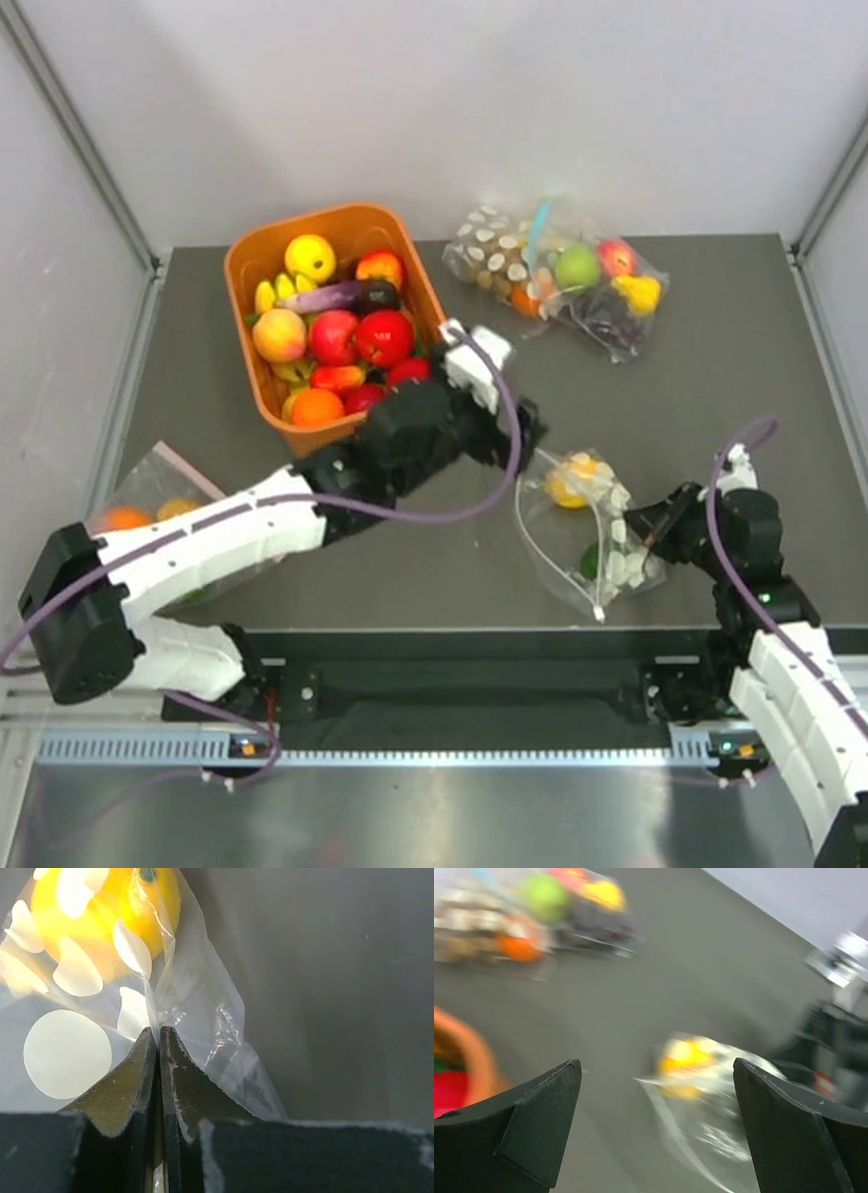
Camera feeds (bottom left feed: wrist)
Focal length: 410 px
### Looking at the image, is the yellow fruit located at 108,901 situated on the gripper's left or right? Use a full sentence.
Relative to my fingers, the yellow fruit located at 108,901 is on my left.

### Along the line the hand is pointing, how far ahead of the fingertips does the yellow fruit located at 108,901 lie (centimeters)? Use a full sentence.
Depth-wise, along the approach, the yellow fruit located at 108,901 lies in front of the fingers by 4.6 centimeters.

